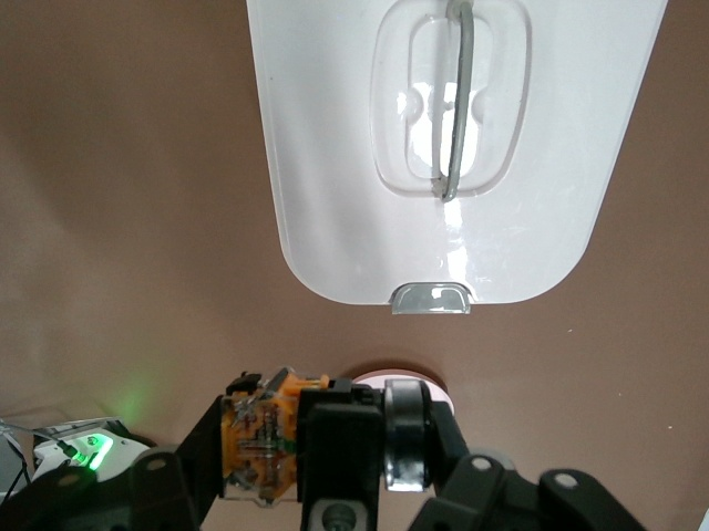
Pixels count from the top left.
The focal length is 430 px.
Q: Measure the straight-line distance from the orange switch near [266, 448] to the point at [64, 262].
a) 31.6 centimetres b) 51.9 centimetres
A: b)
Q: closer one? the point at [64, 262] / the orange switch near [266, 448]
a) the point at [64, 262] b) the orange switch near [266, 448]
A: b)
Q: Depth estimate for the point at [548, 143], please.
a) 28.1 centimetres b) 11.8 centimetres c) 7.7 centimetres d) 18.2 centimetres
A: a)
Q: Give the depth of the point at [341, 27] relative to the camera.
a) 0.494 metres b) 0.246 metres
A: b)
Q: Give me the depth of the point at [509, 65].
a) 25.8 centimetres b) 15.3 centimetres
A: a)
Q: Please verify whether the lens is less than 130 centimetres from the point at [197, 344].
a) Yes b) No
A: a)
